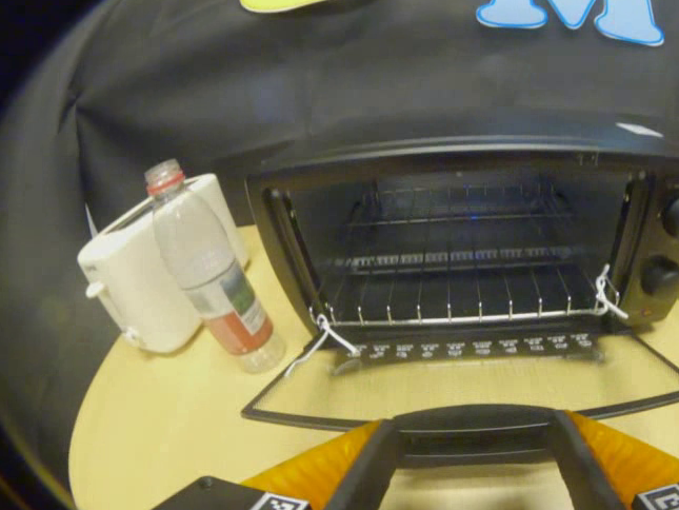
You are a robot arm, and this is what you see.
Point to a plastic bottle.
(212, 272)
